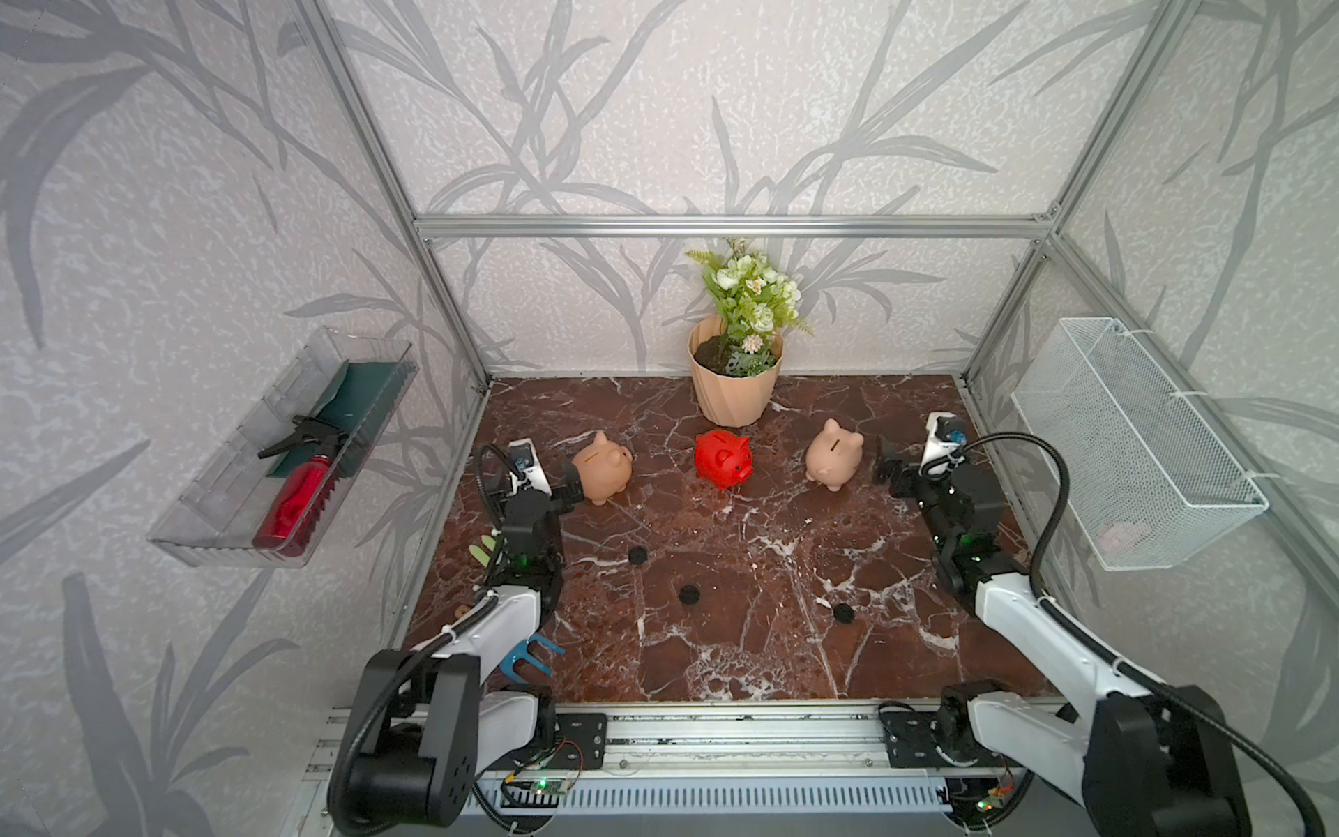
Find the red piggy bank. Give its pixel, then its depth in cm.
(722, 458), 95.6 cm
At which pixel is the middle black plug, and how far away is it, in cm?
(689, 594), 89.9 cm
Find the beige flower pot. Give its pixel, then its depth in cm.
(736, 378), 97.6 cm
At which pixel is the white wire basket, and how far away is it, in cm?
(1164, 494), 61.5 cm
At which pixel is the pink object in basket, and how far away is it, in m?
(1116, 540), 0.726 m
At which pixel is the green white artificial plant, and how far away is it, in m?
(750, 300), 0.932 m
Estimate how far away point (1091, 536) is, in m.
0.744
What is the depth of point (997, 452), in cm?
115.1
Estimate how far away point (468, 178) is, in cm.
91.0
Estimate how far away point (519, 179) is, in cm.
91.3
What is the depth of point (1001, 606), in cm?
56.9
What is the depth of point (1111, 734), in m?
0.412
